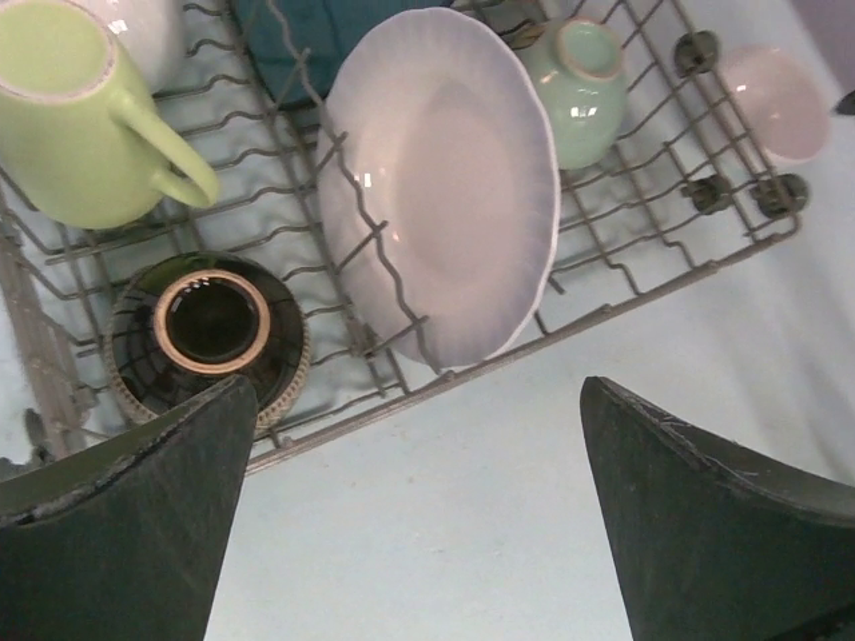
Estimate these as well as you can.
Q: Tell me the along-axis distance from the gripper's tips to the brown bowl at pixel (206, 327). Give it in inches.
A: Estimated 3.7 in.
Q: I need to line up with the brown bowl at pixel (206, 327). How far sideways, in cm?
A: Maybe 10.2 cm to the left.
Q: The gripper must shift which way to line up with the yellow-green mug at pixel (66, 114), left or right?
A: My answer: left.
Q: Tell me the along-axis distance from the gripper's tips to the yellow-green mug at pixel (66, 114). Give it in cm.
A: Estimated 14.9 cm.
